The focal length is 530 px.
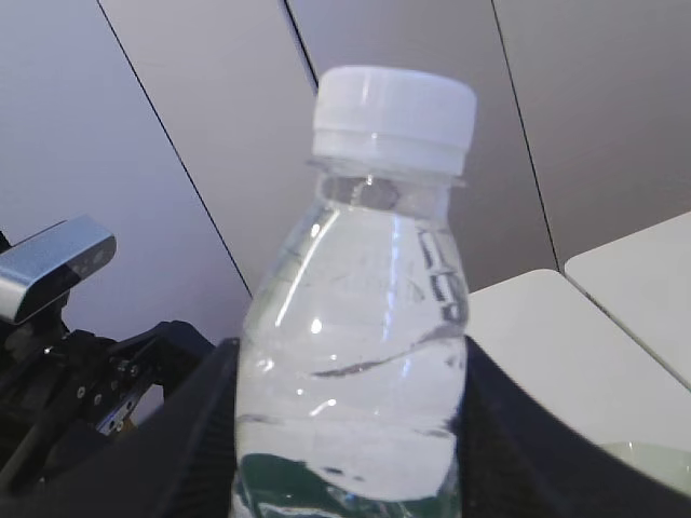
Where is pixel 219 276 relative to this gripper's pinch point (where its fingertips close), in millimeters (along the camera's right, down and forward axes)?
(-341, 76, 1291)

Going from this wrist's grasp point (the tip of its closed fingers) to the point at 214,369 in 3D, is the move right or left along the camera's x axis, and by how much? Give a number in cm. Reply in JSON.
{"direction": "left", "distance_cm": 2.4}

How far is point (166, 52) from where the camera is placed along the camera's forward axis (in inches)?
46.65

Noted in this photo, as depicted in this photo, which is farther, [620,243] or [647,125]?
[647,125]

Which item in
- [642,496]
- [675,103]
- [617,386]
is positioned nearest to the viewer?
[642,496]

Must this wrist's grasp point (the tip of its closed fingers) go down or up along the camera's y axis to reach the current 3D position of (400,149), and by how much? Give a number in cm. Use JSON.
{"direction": "up", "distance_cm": 4.2}

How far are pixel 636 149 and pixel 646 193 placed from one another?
125 millimetres

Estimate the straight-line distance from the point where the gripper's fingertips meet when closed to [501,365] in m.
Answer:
0.554

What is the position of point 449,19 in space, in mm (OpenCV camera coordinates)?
(224, -483, 1177)

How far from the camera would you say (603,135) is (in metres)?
1.296

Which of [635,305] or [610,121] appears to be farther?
[610,121]

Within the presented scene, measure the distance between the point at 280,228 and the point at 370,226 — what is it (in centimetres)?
126.6

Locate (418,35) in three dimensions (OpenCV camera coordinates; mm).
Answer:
(155, -450, 1176)

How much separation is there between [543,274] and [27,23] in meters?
1.142

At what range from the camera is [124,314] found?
4.541 ft

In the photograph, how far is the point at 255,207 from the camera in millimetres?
1337

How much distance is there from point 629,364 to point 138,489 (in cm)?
59.9

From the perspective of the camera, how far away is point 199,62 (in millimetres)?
1192

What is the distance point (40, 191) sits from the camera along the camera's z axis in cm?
124.6

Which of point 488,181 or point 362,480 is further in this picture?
point 488,181

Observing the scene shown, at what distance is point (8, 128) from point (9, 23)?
0.735 ft

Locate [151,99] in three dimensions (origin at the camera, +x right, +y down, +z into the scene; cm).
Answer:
(-45.5, -32.2, 123.5)

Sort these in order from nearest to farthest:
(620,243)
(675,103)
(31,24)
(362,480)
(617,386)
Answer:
(362,480) < (617,386) < (620,243) < (31,24) < (675,103)

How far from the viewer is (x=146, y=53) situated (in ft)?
3.897

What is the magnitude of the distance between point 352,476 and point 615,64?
4.481 ft

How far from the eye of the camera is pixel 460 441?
0.326 ft

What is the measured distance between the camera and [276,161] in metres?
1.278
